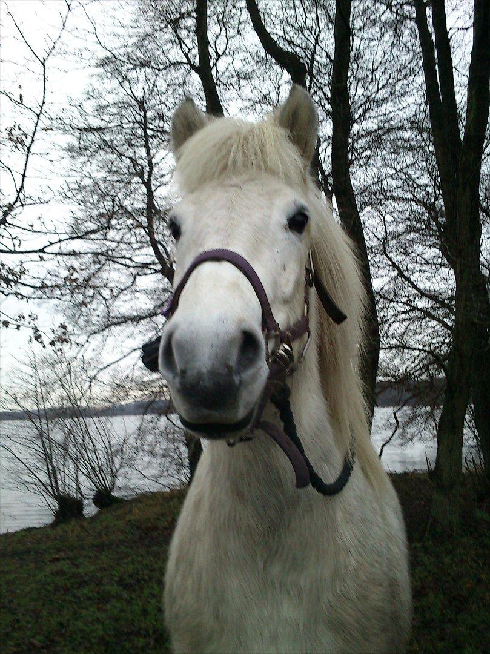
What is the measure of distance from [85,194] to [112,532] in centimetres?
624

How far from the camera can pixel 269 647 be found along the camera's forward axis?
1973mm

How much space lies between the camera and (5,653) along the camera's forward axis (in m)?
5.16

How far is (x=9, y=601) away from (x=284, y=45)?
351 inches

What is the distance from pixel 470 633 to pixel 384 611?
125 inches

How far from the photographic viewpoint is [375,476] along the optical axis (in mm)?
2680

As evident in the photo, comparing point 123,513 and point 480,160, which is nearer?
point 480,160

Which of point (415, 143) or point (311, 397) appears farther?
point (415, 143)

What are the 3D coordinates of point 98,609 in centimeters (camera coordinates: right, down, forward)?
(-168, 323, 616)

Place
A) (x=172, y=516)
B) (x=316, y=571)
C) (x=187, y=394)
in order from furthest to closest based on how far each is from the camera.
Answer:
(x=172, y=516), (x=316, y=571), (x=187, y=394)

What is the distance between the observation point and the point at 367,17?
7.94 metres

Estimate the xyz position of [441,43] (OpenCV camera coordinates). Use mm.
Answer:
(2639, -3815, 7238)

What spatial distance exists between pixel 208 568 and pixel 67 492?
1213 centimetres

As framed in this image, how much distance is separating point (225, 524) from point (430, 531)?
210 inches

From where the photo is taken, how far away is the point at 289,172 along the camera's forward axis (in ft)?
6.84

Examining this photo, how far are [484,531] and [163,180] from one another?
8.05m

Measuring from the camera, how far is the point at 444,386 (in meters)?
8.52

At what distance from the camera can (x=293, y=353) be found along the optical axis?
1.87m

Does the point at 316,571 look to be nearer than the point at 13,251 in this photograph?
Yes

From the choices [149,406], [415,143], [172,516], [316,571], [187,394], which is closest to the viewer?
[187,394]

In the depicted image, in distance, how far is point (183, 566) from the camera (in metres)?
2.33

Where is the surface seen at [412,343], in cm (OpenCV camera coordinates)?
(288, 29, 923)

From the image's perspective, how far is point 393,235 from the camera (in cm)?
792
